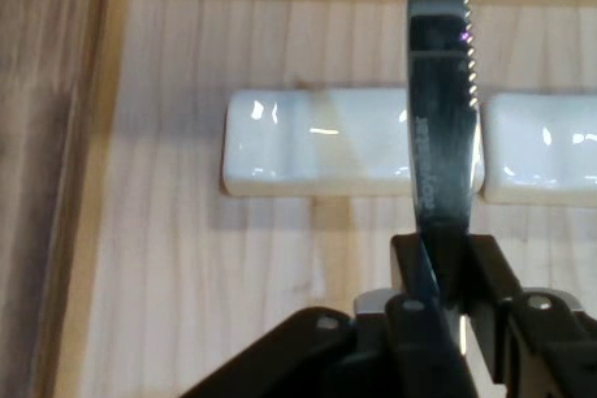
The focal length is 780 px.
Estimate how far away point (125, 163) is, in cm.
34.0
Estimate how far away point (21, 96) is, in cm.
23.4
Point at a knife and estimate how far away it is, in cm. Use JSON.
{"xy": [441, 65], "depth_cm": 16.5}
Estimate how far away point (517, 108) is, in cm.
31.7
